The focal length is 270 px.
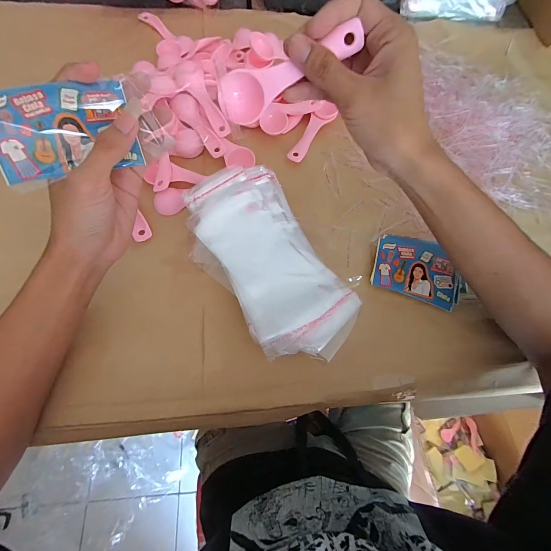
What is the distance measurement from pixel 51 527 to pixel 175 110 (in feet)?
4.269

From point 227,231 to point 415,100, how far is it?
19.3 centimetres

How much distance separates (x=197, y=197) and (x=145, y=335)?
0.502 ft

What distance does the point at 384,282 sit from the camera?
30.3 centimetres

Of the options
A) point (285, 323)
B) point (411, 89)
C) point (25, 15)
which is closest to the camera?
point (411, 89)

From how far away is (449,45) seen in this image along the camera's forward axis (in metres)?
0.451

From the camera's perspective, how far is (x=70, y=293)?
22.3 centimetres

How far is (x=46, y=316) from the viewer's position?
0.710 ft

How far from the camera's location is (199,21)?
42.7 centimetres

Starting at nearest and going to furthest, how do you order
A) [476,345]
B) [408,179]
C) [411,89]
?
[411,89] → [408,179] → [476,345]

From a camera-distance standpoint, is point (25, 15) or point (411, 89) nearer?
point (411, 89)

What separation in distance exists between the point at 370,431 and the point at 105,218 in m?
0.580

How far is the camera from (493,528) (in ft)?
0.874

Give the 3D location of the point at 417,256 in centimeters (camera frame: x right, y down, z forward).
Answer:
(16.3, -2.2, 31.1)

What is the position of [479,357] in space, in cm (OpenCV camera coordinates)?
(22.5, 8.9, 30.3)

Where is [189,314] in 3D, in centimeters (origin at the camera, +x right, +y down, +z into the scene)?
(-8.8, 3.9, 28.3)

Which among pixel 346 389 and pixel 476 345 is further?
pixel 476 345

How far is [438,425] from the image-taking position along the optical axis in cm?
96.9

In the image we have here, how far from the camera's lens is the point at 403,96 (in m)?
0.186

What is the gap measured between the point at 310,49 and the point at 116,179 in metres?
0.186

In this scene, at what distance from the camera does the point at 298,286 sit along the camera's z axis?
267 mm
